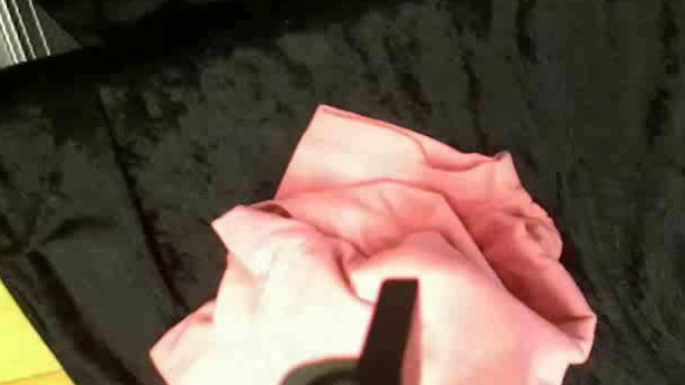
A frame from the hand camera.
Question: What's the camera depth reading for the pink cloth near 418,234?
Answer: ~34.6 centimeters.

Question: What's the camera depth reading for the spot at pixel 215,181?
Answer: ~41.5 centimeters.

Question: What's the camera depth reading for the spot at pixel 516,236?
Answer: ~36.1 centimeters.

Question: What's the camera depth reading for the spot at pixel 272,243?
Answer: ~36.1 centimeters.

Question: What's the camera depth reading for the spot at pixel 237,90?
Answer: ~39.6 centimeters.

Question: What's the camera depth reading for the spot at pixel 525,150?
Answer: ~37.3 centimeters.

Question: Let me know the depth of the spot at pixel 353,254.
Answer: ~35.6 centimeters.

